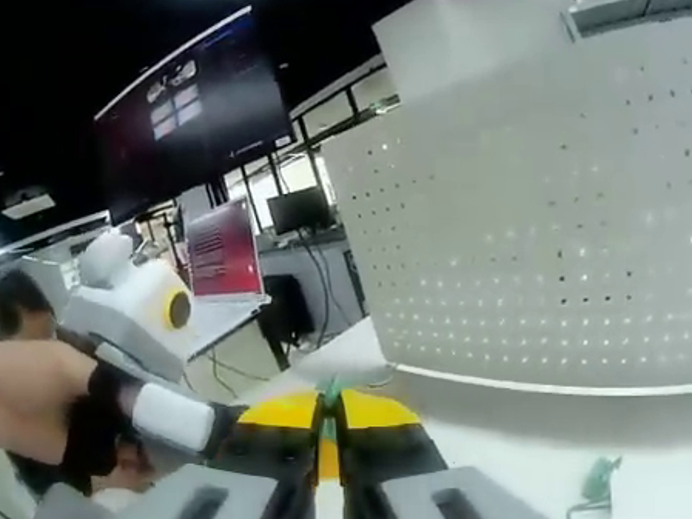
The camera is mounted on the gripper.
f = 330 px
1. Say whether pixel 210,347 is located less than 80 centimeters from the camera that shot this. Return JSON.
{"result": true}
